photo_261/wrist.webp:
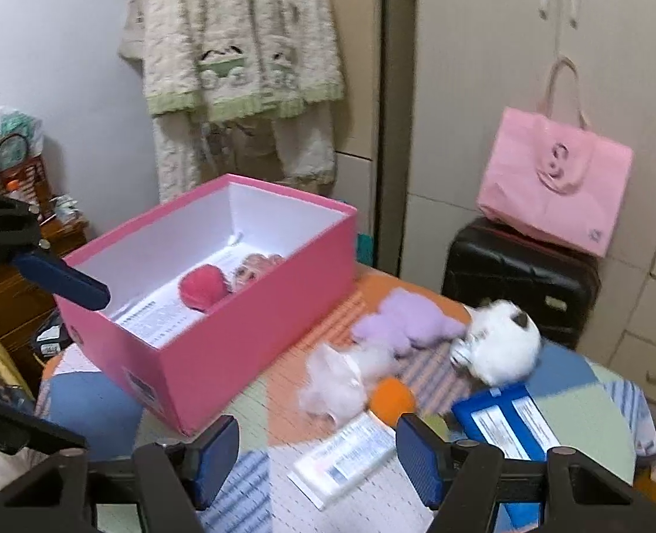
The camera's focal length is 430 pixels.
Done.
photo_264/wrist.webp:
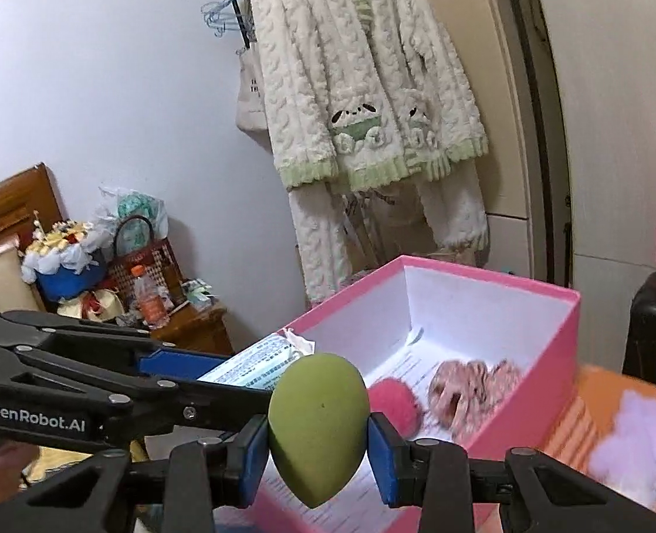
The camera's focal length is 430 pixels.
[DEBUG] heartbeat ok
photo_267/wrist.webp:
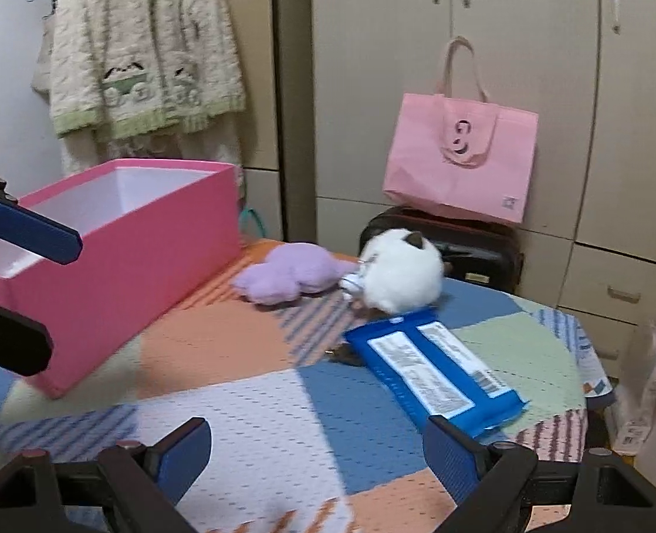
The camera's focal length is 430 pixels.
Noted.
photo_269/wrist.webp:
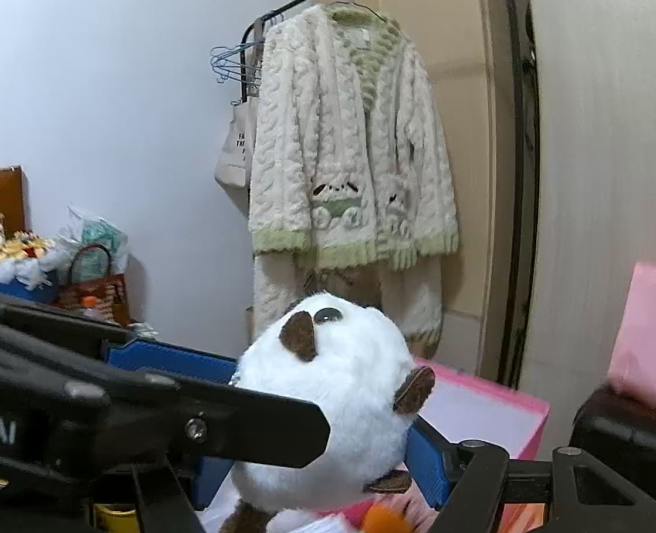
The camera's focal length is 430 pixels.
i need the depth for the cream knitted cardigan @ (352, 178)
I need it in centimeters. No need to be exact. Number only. 97
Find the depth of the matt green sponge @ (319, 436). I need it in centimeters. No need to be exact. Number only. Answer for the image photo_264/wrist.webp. 13
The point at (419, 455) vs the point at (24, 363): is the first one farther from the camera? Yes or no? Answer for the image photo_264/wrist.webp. no
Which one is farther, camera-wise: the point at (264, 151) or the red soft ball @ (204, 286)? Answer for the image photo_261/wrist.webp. point at (264, 151)
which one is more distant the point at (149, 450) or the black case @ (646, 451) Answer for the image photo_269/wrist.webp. black case @ (646, 451)
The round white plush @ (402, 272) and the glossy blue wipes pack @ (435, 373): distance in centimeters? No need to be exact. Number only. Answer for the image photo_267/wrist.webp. 10
